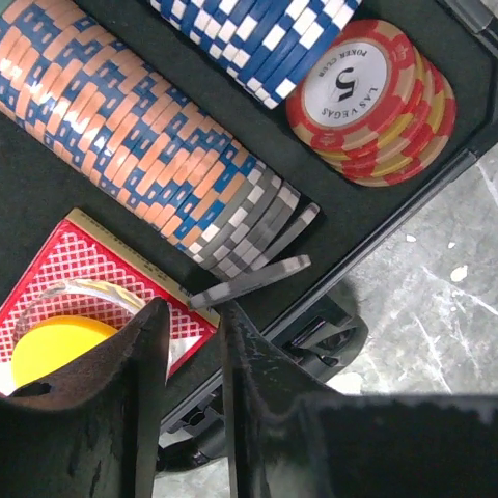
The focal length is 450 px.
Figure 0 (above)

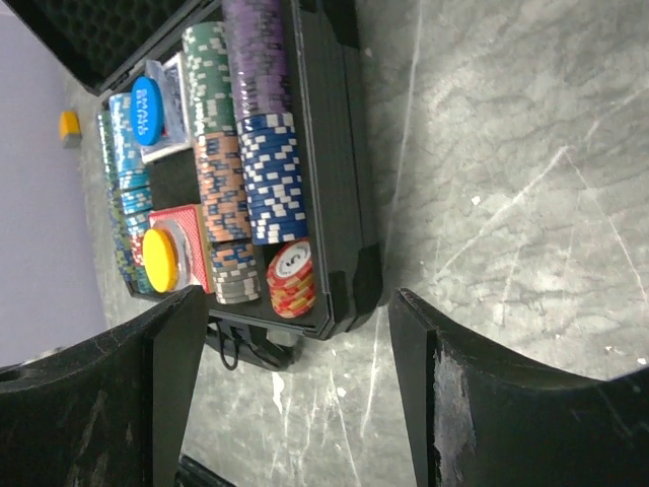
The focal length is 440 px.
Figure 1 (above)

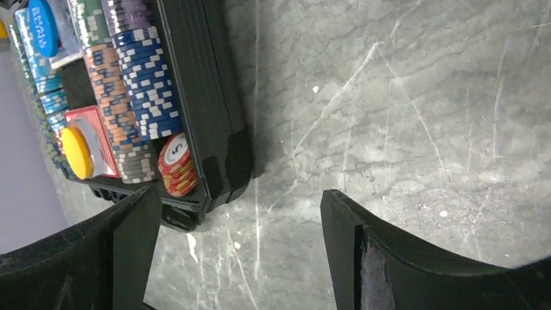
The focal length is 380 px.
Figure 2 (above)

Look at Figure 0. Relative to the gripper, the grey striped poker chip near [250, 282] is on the right.
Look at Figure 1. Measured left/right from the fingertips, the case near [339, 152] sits 0.018 m right.
